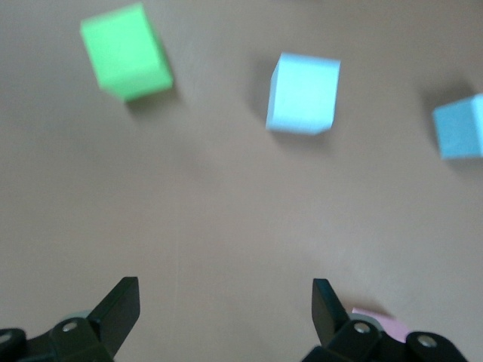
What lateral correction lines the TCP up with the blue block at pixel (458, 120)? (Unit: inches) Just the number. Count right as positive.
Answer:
10
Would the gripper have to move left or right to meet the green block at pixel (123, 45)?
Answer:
left
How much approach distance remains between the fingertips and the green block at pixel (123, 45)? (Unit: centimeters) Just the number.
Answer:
13
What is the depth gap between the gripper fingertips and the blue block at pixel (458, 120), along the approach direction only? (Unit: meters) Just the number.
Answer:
0.17
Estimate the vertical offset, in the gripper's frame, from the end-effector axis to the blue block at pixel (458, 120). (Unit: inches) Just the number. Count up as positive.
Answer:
5
